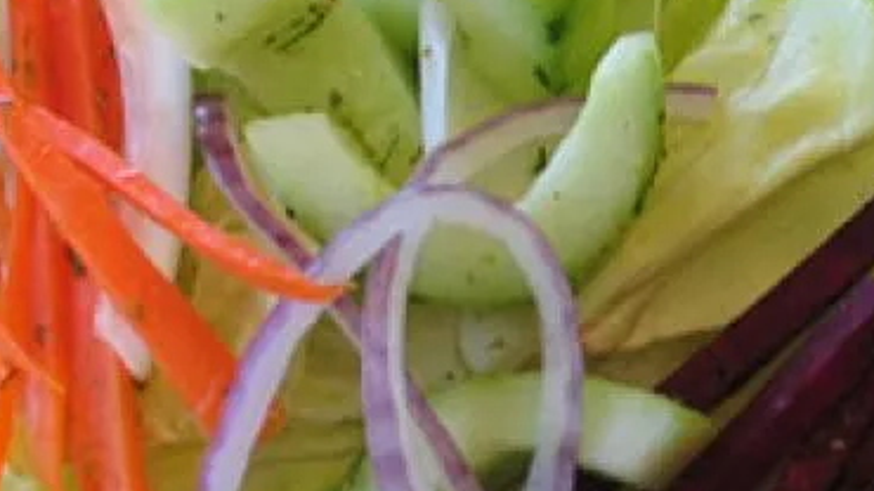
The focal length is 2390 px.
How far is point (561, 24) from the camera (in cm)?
32.0
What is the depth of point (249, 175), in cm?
31.5
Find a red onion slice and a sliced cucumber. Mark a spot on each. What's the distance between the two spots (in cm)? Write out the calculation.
Red onion slice: at (556, 428), depth ≈ 29.9 cm
Sliced cucumber: at (553, 199), depth ≈ 31.2 cm
Difference across the image ≈ 2.9 cm
Depth difference = 31.2 - 29.9 = 1.3 cm
Distance = √(difference across the image² + depth difference²) = √(2.9² + 1.3²) = 3.2 cm
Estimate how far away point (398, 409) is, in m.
0.298
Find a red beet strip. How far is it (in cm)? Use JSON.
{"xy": [780, 317], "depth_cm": 31.5}
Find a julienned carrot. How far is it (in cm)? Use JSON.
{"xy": [95, 359], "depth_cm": 31.2}
